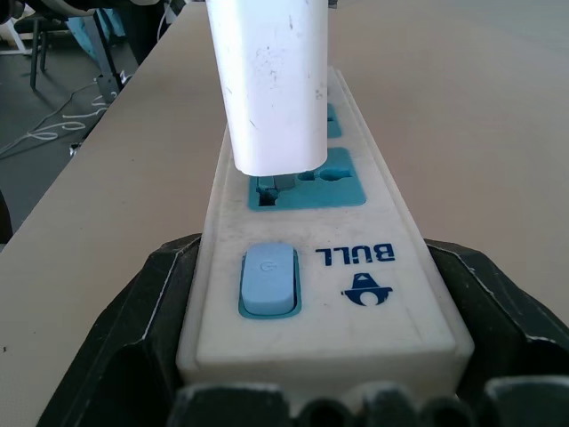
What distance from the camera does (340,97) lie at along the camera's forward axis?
0.153 metres

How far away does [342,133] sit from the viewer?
0.415 feet

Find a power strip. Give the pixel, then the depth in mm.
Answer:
(320, 267), 79 mm

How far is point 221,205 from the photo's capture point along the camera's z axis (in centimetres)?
9.8

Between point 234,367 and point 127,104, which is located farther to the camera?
point 127,104

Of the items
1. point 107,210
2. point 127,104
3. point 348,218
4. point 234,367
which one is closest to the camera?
point 234,367

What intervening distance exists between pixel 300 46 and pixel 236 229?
45 mm

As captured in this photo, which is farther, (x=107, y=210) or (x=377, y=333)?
(x=107, y=210)

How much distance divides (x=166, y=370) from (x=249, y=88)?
56 mm

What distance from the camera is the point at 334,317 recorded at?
6.9cm

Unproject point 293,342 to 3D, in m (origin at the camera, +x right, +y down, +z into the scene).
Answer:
(0.003, 0.024, 0.065)

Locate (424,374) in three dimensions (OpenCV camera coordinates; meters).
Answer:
(0.027, 0.030, 0.065)

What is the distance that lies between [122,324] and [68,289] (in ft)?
0.276

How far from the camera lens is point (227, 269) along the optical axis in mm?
79

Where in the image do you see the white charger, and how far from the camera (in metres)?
[271,84], 0.072 metres

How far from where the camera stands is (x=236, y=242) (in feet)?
0.282

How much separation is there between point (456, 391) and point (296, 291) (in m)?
0.037

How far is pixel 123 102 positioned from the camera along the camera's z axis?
0.256 metres

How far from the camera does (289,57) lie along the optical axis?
0.070m
